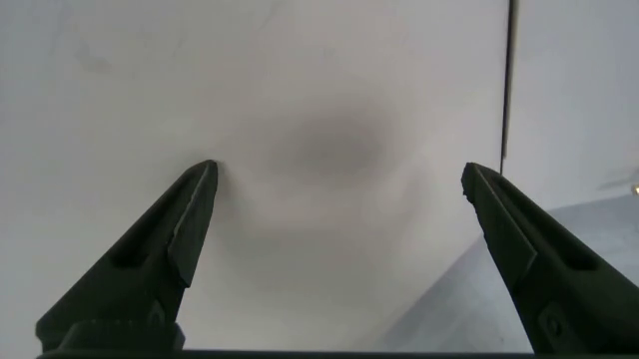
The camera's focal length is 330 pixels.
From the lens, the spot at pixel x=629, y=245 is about forty-seven centimetres away.
